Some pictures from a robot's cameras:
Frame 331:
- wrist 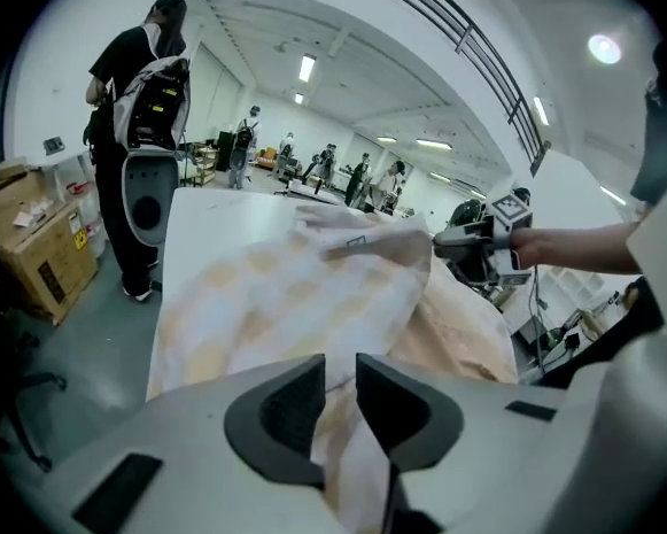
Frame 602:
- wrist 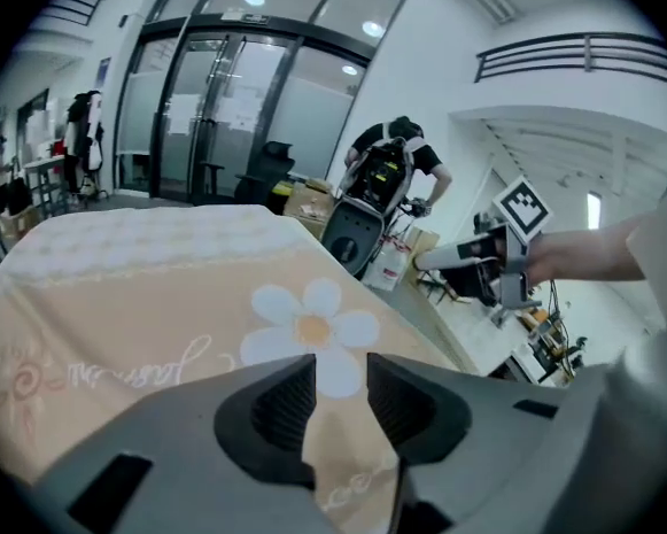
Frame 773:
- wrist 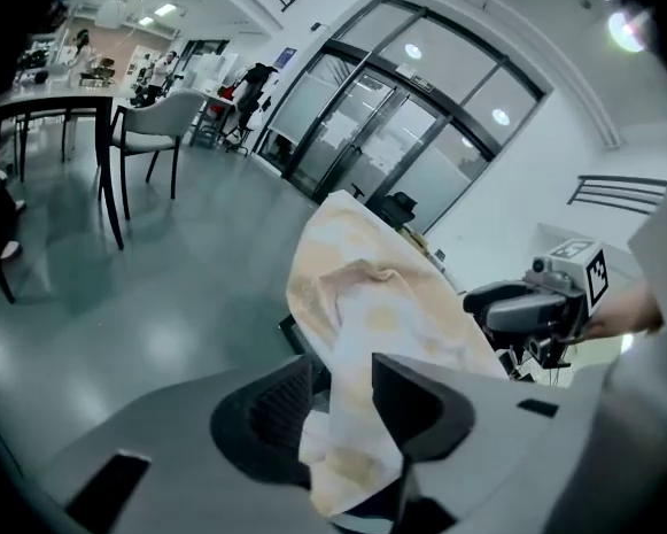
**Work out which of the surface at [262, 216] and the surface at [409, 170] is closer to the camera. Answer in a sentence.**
The surface at [262, 216] is the nearer one.

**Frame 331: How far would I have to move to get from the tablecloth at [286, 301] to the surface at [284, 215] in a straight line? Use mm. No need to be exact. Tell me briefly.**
Somewhere around 249 mm.

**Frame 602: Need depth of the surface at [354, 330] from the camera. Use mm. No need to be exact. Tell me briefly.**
Looks like 237 mm.

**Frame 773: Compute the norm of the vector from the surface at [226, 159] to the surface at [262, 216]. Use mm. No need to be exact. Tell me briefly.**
Just about 1544 mm.

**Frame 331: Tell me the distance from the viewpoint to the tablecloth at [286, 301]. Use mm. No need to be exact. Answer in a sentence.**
Its depth is about 189 mm.

